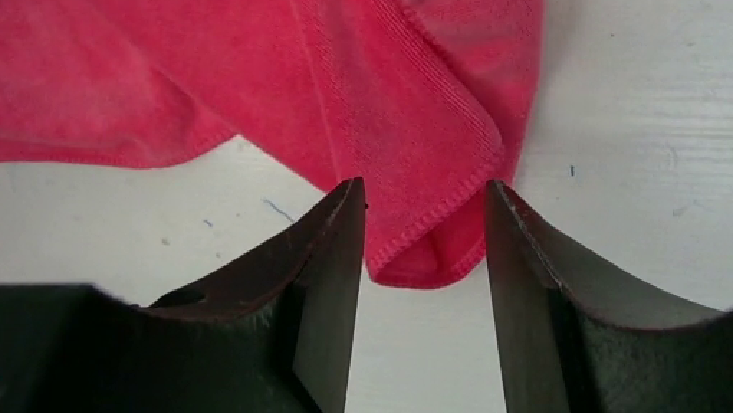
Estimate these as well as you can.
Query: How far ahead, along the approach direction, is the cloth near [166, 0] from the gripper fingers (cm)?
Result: 11.5
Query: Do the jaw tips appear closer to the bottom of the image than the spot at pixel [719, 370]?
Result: no
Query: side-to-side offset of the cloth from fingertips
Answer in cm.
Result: left: 11.2
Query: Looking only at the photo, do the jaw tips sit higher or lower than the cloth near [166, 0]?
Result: lower
